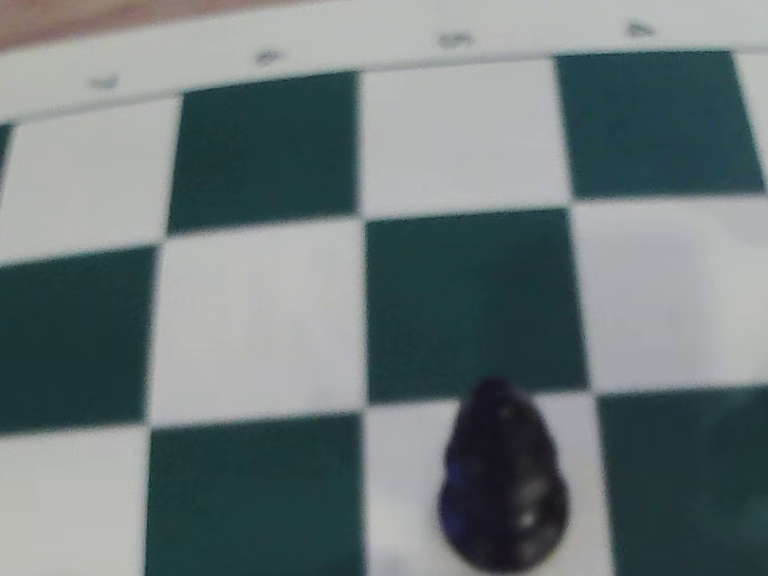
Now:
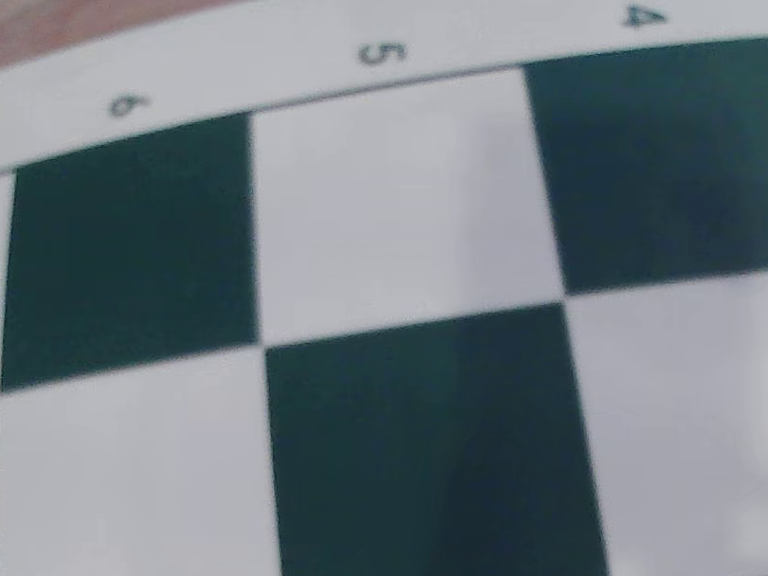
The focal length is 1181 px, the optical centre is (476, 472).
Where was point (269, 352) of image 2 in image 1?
[368, 224]
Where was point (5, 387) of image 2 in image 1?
[169, 234]
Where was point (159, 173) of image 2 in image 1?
[293, 105]
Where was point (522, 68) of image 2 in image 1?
[553, 58]
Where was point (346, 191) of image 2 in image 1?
[426, 127]
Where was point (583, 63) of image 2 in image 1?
[595, 58]
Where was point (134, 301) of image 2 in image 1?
[271, 186]
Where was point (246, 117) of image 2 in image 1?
[356, 74]
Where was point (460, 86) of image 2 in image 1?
[509, 67]
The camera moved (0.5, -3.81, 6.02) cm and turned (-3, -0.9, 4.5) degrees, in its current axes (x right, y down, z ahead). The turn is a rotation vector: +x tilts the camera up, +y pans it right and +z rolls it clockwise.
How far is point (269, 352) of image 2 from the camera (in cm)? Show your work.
In image 1: (368, 224)
Lens distortion: small
With the camera's turn undone = (368, 224) rotated by (3, 0.9, -4.5) degrees = (364, 168)
Disparity in y = 168 - 352 = -184 px
Pixels from centre = 168 - 472 = -304 px
Depth = (focal length * move down - pixels from centre * move ahead) / disparity = (1181 * (-3.81) - (-304) * 6.02) / (-184) = (-4499.61 - (-1830.08)) / (-184) = -2669.53 / (-184) = 14.5 cm
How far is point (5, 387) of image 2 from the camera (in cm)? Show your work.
In image 1: (169, 234)
Lens distortion: too large to triangulate
Estimated depth ≈ 14.1 cm
